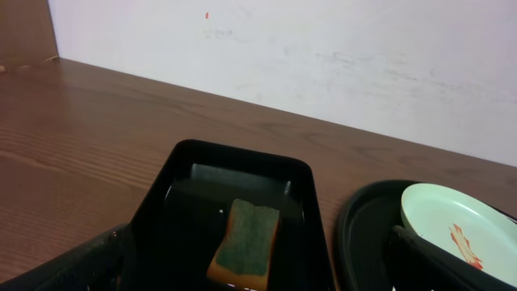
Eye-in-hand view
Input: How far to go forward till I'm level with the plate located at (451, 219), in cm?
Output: 22.4 cm.
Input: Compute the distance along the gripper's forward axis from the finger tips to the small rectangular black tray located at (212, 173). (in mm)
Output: 241 mm.
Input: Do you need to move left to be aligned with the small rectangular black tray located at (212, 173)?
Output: Yep.
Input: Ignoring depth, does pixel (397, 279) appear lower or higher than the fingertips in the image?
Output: Lower.
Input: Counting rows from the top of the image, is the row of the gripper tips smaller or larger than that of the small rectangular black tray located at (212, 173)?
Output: Larger.
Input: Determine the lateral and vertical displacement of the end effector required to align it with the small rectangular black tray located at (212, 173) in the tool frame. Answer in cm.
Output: Left: 6.6 cm, down: 12.3 cm.
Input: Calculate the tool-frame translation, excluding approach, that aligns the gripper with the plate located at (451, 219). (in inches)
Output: Right: 11.0 in, down: 7.5 in.
